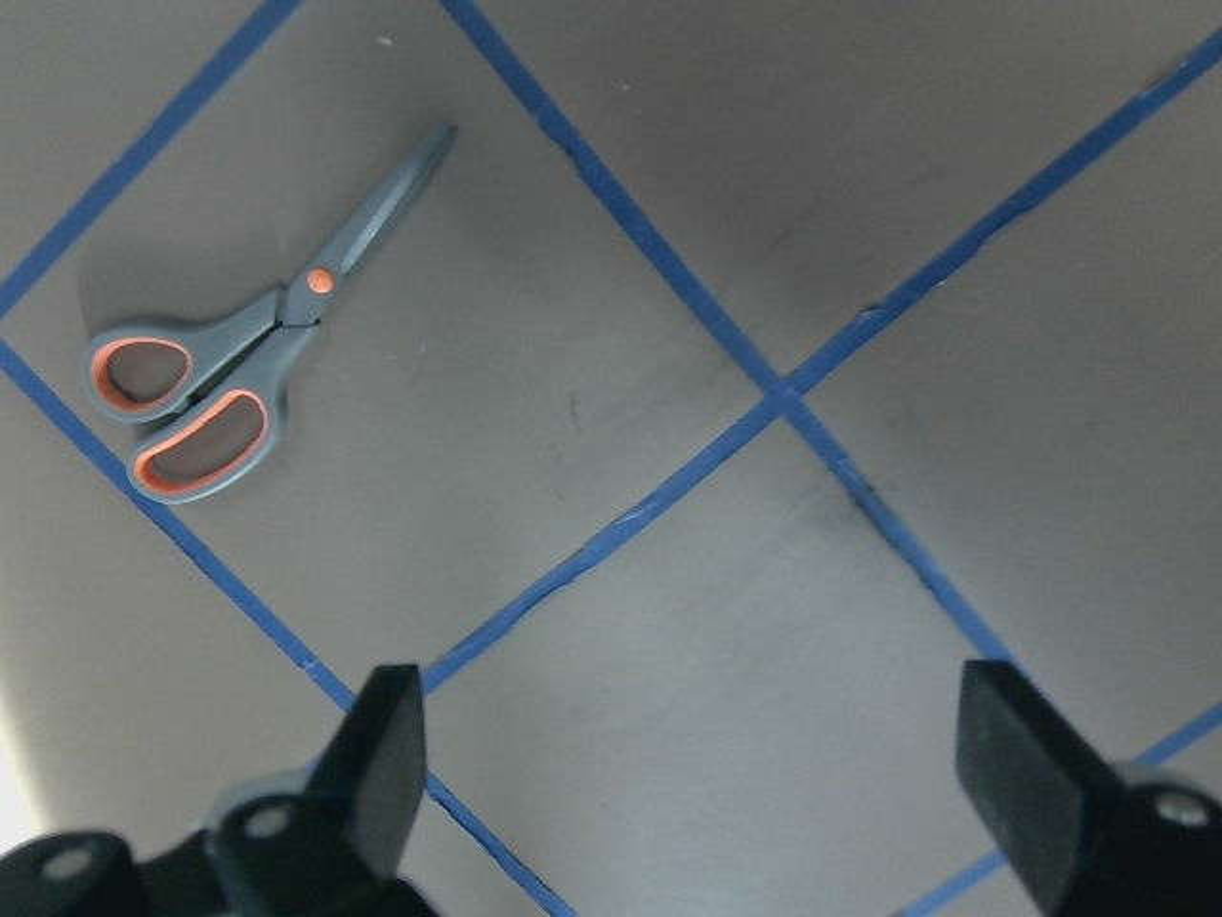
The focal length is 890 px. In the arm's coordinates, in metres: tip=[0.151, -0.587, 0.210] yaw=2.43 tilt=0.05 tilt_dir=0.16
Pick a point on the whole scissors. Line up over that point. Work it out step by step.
Whole scissors: pixel (235, 362)
Where the gripper would land: (683, 419)
Error right in the image: about -0.183 m
Error up in the image: about 0.027 m
Image right, in the arm's axes = (cos(yaw), sin(yaw)) = (cos(2.43), sin(2.43)) = (-0.757, 0.653)
Image up, in the arm's axes = (-sin(yaw), cos(yaw)) = (-0.653, -0.757)
Move = error right * image right + error up * image up = -0.183 * (-0.757, 0.653) + 0.027 * (-0.653, -0.757) = (0.121, -0.140) m
Target = tip + move = (0.151, -0.587) + (0.121, -0.140) = (0.272, -0.727) m
Distance to move = sqrt(0.121^2 + (-0.140)^2) = 0.185 m
Lined up to begin with (within 0.02 m)? 0.185 >= 0.02, so no
